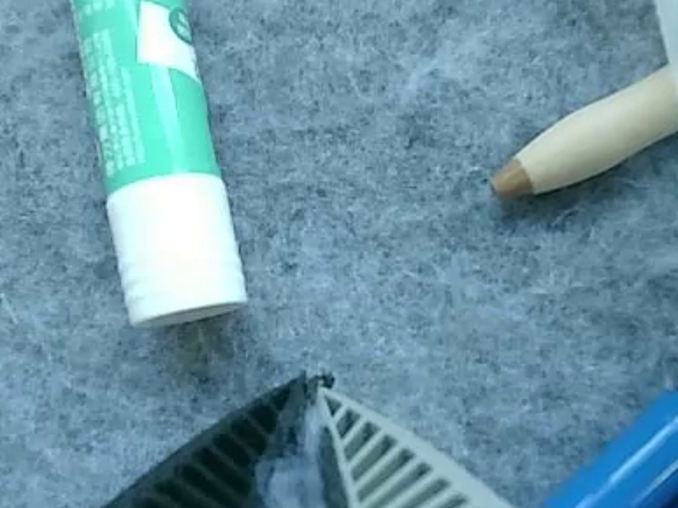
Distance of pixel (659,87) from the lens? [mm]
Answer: ~129 millimetres
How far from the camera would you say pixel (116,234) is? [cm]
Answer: ~13.2 centimetres
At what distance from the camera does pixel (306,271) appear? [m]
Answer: ~0.141 metres
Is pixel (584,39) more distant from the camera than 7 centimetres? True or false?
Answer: True
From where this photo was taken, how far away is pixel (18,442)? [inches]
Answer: ~5.7 inches
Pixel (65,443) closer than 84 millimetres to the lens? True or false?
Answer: False
